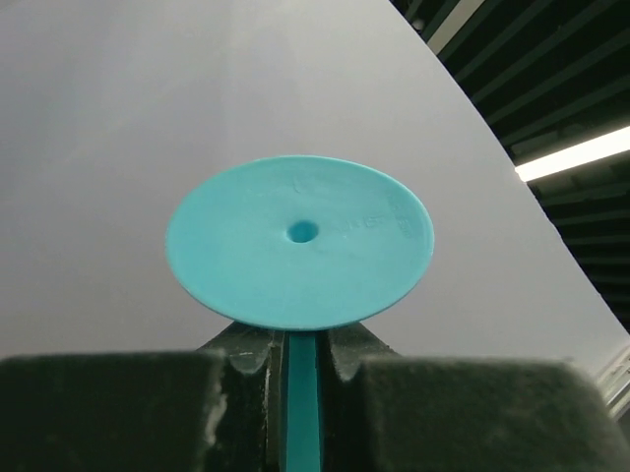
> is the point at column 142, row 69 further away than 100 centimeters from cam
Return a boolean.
false
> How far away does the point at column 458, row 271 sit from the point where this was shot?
58.1 centimeters
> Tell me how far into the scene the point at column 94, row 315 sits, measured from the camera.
51.8 centimeters
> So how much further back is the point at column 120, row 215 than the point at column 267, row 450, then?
46.4 centimeters
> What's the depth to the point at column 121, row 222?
52.8 centimeters
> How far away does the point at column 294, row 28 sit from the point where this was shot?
56.7 centimeters
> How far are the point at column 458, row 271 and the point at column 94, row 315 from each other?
52.2 centimeters
